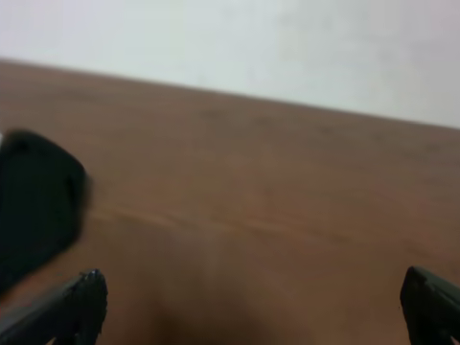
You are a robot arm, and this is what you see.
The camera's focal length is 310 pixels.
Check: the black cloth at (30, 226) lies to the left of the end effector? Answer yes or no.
Yes.
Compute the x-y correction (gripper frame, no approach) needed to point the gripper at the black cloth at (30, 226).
17.0cm left; 7.1cm down.
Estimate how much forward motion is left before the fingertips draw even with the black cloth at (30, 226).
12.6cm.
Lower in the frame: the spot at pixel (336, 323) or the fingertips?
The spot at pixel (336, 323).
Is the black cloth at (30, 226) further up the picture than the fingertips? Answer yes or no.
Yes.
